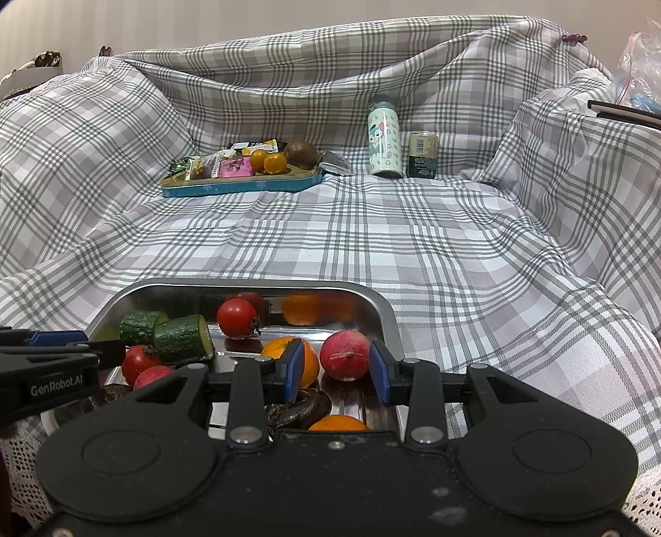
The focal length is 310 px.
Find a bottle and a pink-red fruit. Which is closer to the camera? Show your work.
Bottle: at (385, 141), depth ≈ 55.0 cm
Pink-red fruit: at (344, 354), depth ≈ 19.7 cm
Compare the depths: 19.7 < 55.0
Answer: pink-red fruit
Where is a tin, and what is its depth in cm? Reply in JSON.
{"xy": [243, 186], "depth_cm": 48.2}
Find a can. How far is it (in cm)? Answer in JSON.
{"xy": [422, 156], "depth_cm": 55.4}
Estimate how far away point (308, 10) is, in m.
0.492
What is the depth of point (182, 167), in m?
0.519
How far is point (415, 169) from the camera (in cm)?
56.7
